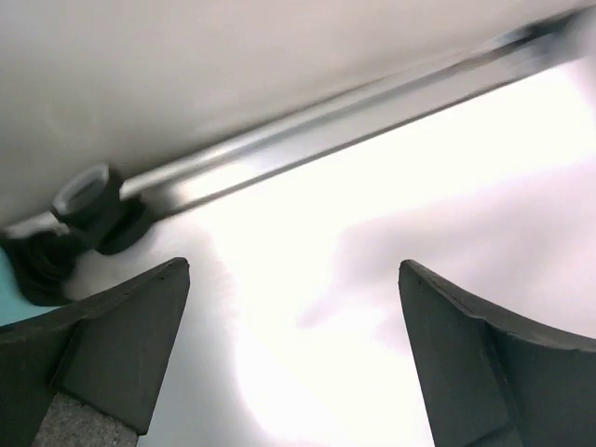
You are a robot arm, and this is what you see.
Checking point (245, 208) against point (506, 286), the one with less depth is point (506, 286).
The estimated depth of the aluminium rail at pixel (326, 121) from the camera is 299 millimeters.
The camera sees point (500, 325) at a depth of 81 millimeters.
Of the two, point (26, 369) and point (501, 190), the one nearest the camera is point (26, 369).
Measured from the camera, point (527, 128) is 280 millimeters away.
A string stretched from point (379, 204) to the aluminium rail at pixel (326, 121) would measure 81 millimeters.
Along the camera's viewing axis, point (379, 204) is 283 millimeters out.
